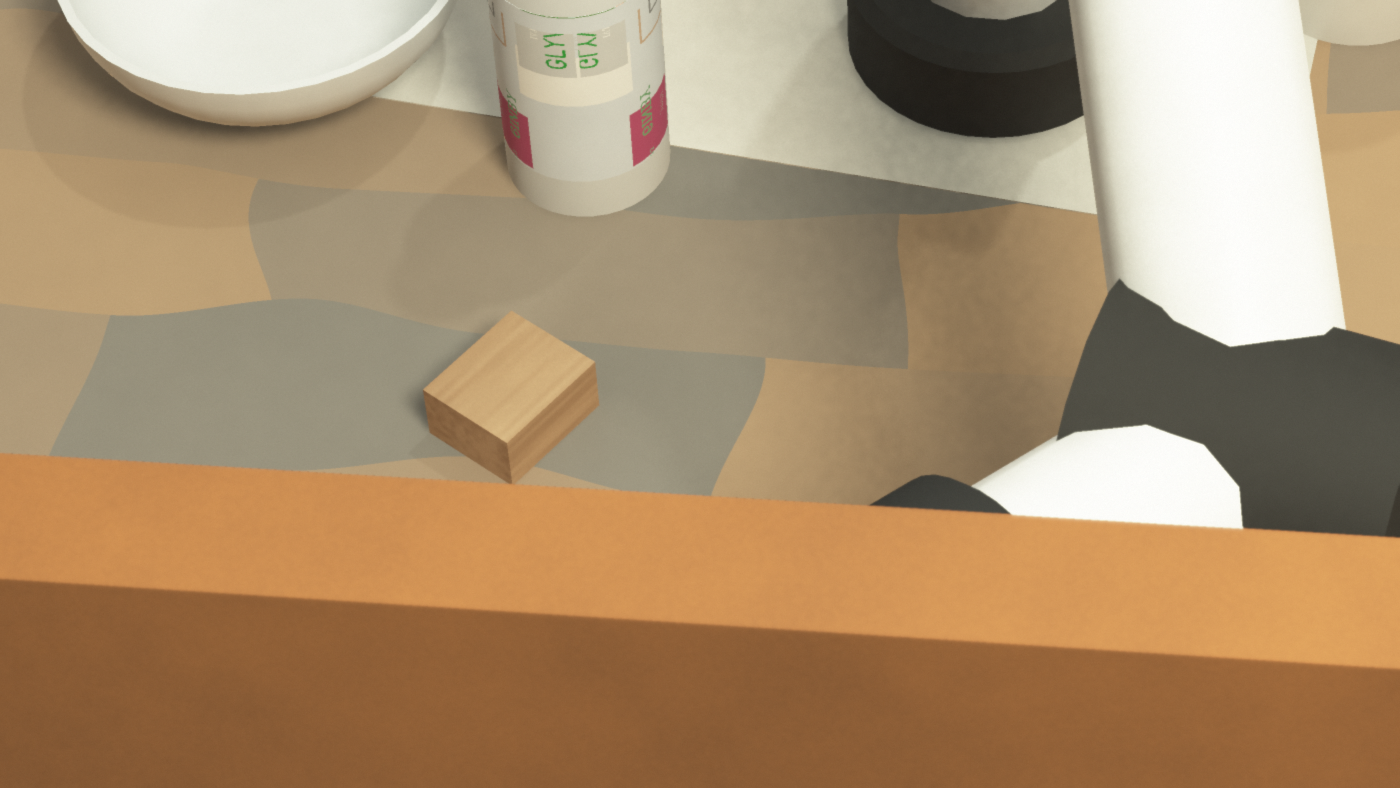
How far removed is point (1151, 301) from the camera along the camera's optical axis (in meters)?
0.760

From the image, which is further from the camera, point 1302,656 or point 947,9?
point 947,9

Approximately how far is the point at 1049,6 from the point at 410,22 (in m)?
0.197

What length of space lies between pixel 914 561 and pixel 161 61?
0.679 meters

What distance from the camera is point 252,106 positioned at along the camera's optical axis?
1.019 metres

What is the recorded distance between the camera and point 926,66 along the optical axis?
40.42 inches

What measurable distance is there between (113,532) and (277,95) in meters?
0.585

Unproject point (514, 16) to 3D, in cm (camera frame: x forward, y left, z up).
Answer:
(97.8, 5.2, 10.6)

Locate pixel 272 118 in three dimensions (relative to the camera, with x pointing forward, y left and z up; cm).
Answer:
(102.8, 12.6, 8.1)

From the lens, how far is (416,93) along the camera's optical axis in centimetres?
106.9

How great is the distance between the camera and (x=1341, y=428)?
2.415 ft

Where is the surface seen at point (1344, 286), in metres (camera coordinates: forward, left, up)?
(1.004, -0.185, 0.031)

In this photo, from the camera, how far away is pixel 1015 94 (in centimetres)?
102.8

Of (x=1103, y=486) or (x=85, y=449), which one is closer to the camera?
(x=1103, y=486)

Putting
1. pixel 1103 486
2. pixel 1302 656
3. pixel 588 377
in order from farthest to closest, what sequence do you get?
pixel 588 377
pixel 1103 486
pixel 1302 656

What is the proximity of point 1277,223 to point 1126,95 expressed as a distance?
4.4 centimetres

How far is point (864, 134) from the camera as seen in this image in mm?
1050

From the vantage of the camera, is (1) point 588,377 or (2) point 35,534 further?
(1) point 588,377

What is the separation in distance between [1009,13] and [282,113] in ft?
0.707

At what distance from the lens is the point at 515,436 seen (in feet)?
3.136

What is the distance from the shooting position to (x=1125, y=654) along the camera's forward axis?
0.424 m

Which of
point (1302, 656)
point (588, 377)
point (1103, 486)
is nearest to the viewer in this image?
point (1302, 656)

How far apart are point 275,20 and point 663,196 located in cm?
14.3
